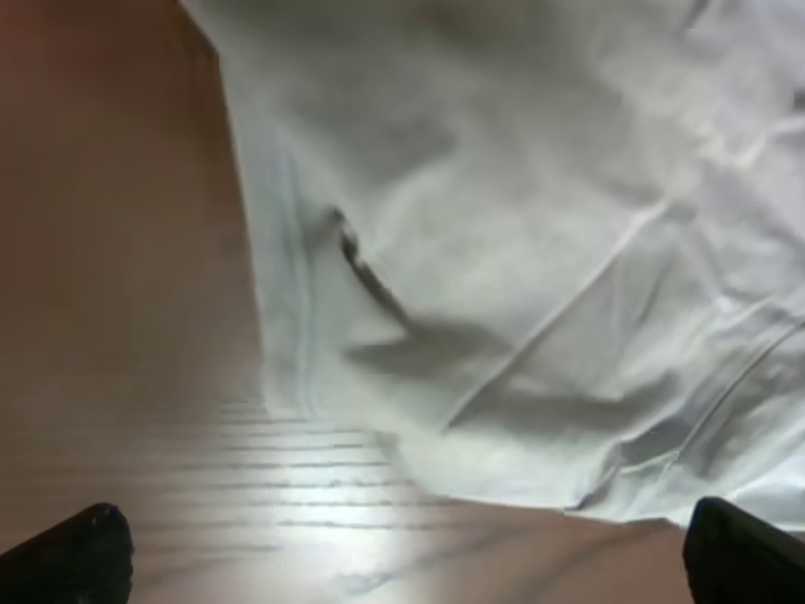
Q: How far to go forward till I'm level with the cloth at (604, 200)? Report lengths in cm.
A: 13 cm
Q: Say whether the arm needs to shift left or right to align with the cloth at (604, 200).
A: right
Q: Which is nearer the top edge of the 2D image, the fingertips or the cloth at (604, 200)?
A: the cloth at (604, 200)
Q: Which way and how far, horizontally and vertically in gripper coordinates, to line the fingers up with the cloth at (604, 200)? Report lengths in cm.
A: right 7 cm, up 2 cm
